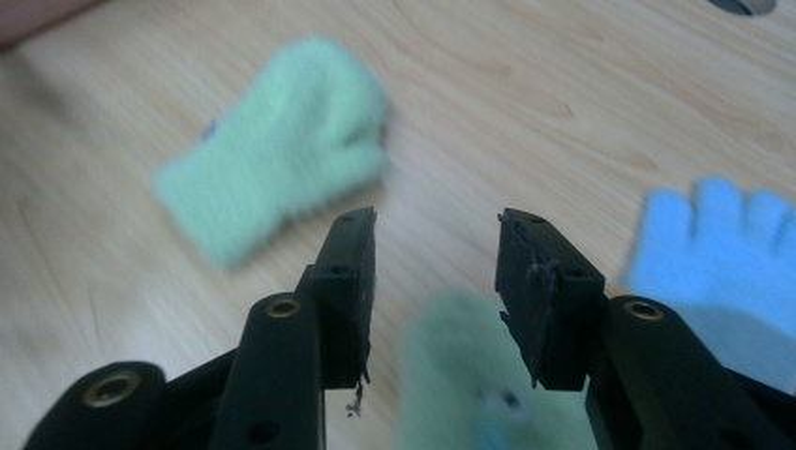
Input: Which direction must the blue glove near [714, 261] be moved, horizontally, to be centred in the photograph? Format: JSON
Output: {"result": "left"}
Input: Starting at the blue glove in the picture, would you move down or up to reach the green mitten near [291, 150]? Format: JSON
Output: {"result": "up"}
Input: Toward which side of the frame must the blue glove be moved to get to the green mitten? Say left or right. Format: JSON
Output: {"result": "left"}
